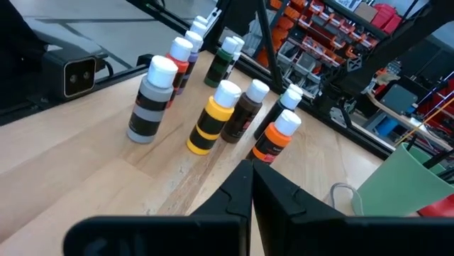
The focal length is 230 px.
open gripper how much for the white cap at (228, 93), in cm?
approx. 2.5cm
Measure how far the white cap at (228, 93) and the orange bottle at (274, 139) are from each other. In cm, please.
approx. 8.2cm
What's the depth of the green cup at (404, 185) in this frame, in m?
approx. 0.312m
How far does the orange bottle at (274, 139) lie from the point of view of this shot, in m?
approx. 0.284m
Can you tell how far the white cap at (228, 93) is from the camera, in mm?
approx. 256mm
